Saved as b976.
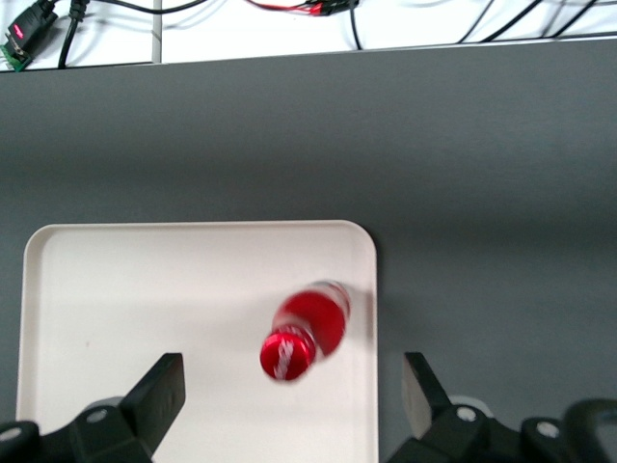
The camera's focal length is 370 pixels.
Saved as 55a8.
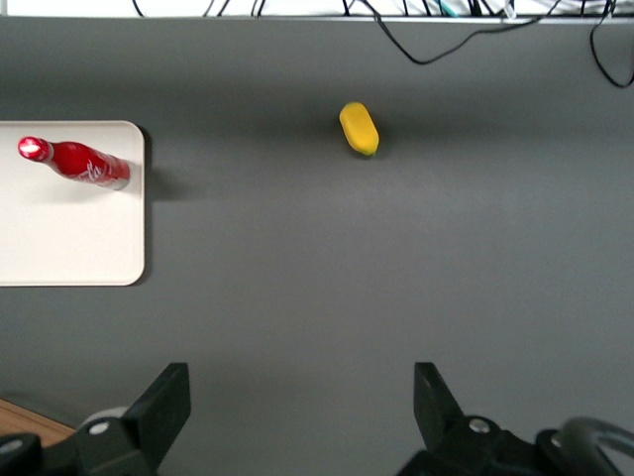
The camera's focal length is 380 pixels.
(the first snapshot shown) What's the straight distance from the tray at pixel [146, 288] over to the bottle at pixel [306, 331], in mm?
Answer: About 257 mm.
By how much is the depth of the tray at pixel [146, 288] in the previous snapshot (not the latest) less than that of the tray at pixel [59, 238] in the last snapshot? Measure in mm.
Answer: 230 mm.
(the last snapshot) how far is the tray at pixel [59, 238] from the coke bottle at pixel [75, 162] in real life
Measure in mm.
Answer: About 191 mm.
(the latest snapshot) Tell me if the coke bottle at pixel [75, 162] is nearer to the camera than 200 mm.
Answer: No.
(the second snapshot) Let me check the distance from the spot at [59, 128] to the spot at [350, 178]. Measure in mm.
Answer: About 486 mm.
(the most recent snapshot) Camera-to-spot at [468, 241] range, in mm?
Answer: About 632 mm.
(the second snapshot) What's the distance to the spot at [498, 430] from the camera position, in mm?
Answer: About 92 mm.
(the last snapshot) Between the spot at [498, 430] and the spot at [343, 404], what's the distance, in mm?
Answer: About 578 mm.
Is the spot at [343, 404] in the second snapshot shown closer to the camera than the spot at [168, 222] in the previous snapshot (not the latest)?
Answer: No.
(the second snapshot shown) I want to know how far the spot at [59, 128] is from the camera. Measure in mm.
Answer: About 623 mm.
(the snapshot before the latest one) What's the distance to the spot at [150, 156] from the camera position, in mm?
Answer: About 399 mm.
